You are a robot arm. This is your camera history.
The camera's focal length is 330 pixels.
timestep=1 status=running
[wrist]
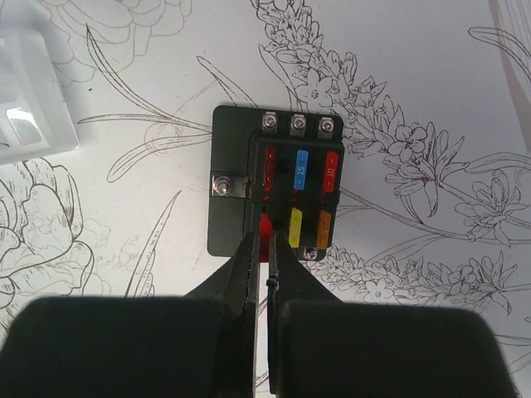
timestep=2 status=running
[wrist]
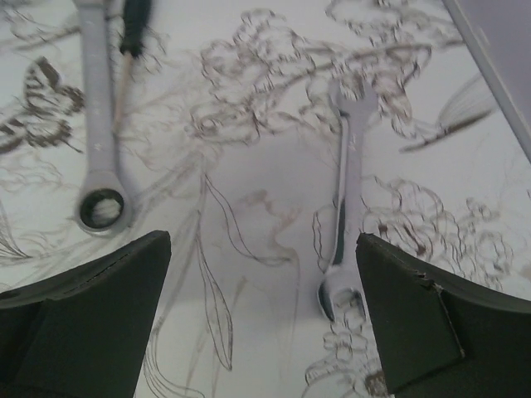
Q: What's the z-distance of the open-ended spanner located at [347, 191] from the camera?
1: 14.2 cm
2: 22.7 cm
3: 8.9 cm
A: 2
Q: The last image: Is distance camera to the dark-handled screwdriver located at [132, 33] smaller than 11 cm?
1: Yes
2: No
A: 2
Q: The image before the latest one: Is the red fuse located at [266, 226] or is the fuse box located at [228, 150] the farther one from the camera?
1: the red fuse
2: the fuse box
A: 2
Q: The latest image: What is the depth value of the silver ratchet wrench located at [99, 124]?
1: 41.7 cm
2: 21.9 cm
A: 2
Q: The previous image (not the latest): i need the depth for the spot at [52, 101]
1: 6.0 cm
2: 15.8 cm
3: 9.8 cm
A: 2
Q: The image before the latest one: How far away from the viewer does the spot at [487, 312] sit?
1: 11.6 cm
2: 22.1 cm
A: 2
